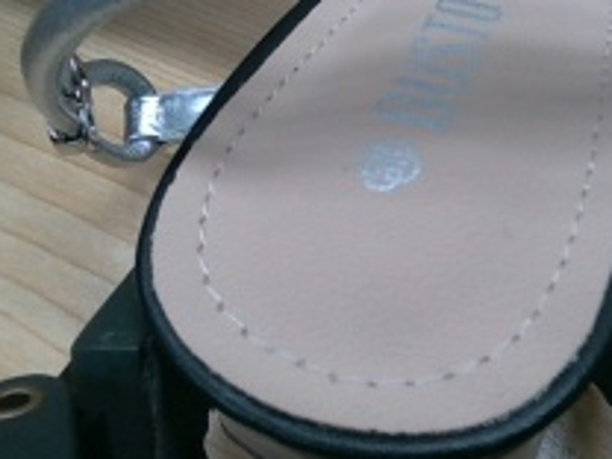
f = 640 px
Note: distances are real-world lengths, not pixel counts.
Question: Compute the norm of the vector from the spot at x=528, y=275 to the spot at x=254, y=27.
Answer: 12.1 centimetres

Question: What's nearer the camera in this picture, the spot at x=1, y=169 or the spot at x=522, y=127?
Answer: The spot at x=522, y=127

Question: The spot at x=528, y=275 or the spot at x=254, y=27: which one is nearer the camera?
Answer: The spot at x=528, y=275

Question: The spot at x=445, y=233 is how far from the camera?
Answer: 6.7 centimetres

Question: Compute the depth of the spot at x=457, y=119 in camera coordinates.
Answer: 7.7 centimetres

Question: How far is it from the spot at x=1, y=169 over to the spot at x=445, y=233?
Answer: 11.6 centimetres

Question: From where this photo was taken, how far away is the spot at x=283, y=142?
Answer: 7.9 centimetres

